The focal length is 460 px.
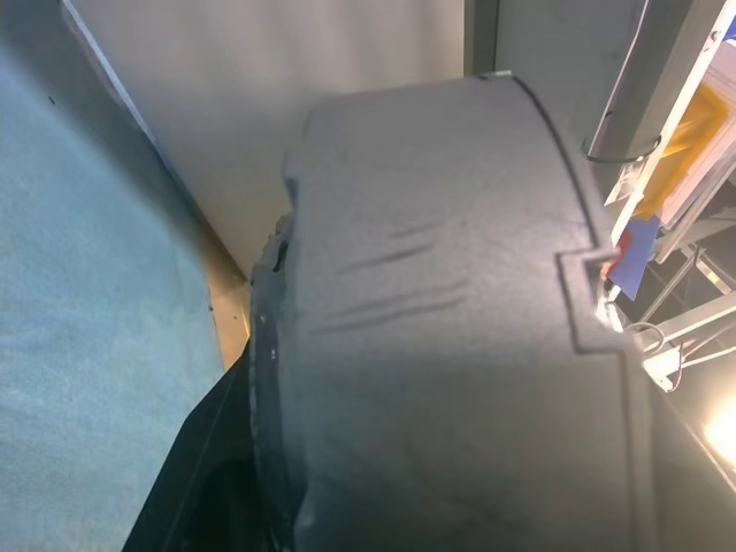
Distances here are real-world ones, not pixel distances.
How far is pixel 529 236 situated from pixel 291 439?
0.142ft

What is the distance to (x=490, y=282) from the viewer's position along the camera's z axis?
0.062 meters

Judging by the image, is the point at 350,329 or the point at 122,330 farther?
the point at 122,330

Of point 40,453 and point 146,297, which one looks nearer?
point 40,453

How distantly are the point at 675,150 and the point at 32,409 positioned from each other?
25.22 inches

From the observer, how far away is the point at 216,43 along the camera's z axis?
604 mm

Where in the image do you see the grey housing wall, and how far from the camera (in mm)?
[460,323], 62 mm

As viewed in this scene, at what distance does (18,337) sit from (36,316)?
0.082 ft

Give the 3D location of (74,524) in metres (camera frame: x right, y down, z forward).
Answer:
(-0.147, 0.125, 0.226)

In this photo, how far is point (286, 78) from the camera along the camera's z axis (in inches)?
26.43

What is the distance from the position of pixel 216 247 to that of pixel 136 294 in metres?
0.428

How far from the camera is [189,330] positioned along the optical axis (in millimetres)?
514

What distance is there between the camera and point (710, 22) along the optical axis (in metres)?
0.316

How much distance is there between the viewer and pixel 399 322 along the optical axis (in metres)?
0.062

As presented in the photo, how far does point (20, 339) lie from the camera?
24.8 centimetres

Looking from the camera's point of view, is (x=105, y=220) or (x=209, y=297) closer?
(x=105, y=220)

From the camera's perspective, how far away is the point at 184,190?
75.3cm

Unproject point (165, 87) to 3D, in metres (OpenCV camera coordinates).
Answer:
(-0.280, -0.265, 0.625)
